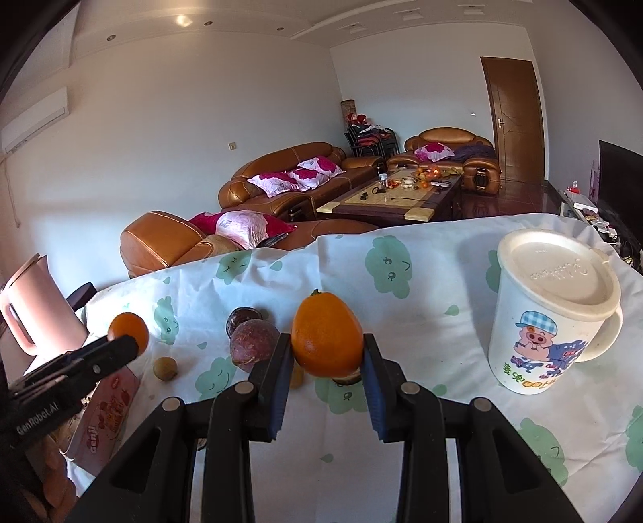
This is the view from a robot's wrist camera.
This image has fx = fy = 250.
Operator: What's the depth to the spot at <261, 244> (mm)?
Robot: About 1335 mm from the camera.
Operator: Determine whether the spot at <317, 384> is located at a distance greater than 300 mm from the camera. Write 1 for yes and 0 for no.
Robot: 0
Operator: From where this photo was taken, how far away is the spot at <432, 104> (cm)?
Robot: Close to 293.7 cm.
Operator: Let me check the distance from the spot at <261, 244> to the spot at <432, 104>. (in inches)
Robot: Around 143.5 in, point to point.
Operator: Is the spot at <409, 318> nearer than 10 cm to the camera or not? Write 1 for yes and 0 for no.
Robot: 0
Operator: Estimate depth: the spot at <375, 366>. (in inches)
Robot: 3.3 in, roughly.
